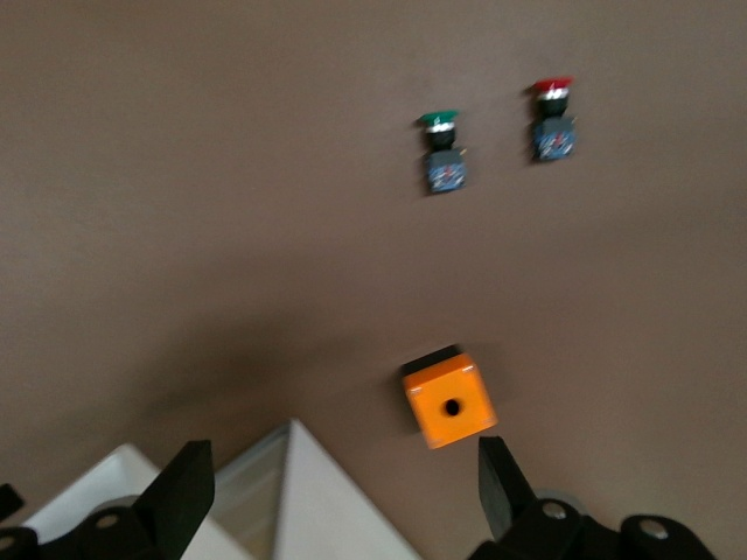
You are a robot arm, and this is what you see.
The true width of the orange box seen at [447, 396] is 0.078 metres.
